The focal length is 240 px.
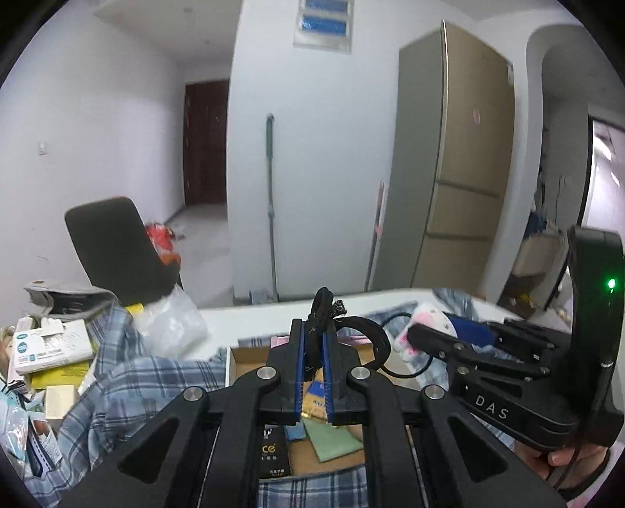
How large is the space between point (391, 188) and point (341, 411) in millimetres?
1415

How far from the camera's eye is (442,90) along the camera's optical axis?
2.299 ft

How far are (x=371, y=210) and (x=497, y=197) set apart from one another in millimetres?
761

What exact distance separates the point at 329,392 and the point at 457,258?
4.041ft

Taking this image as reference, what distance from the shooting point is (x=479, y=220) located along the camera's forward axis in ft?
3.201

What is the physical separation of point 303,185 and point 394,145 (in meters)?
0.587

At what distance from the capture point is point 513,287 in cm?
151.9

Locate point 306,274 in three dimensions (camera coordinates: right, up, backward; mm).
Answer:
(-37, -68, -1524)

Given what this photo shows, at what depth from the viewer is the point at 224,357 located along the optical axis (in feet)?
1.001

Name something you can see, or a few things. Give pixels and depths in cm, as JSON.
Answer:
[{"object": "cardboard box", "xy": [250, 362], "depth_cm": 31.6}, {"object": "chair", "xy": [117, 250], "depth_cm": 64.6}]

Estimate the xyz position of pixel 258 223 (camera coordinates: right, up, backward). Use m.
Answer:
(-0.307, 0.227, -1.324)

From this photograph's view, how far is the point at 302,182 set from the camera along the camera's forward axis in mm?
1265

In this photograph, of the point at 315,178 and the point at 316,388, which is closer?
the point at 316,388

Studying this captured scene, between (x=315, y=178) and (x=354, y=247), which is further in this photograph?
(x=354, y=247)

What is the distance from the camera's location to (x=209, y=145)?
323.3 centimetres

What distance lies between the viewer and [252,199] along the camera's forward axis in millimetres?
1257

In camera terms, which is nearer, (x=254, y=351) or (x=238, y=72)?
(x=254, y=351)

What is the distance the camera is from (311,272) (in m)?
1.523
